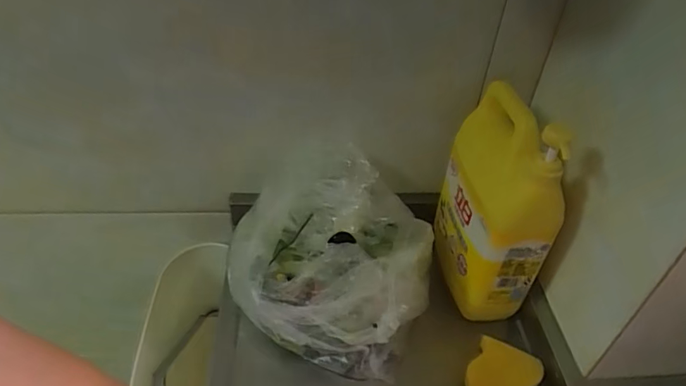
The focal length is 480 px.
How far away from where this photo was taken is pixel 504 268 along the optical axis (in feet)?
1.743

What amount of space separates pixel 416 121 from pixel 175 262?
0.451 m

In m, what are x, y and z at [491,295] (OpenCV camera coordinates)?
(0.176, 0.122, 0.565)

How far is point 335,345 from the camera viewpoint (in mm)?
518

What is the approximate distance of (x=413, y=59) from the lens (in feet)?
1.915

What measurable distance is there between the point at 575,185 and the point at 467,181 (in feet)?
0.378

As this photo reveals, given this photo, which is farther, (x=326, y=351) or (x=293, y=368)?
(x=293, y=368)

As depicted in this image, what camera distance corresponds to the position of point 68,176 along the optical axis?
666mm

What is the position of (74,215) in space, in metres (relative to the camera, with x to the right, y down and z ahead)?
(-0.413, 0.035, 0.731)

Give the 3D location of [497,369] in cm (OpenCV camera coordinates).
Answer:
(17.3, 19.7, 53.2)

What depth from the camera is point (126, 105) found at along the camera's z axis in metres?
0.602

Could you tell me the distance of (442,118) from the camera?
0.665 m

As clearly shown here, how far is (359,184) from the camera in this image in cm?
55.8

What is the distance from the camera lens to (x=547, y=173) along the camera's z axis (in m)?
0.465

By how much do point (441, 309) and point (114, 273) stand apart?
0.537 m

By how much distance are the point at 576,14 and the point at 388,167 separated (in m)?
0.320

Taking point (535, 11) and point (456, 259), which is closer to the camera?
point (535, 11)

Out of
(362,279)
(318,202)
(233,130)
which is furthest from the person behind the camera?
(233,130)

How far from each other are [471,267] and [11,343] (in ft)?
1.487

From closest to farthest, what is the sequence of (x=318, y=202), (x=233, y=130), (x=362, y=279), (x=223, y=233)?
(x=362, y=279) → (x=318, y=202) → (x=233, y=130) → (x=223, y=233)

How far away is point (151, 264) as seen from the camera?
787mm

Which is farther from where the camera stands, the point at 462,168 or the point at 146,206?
the point at 146,206

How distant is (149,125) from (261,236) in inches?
8.94
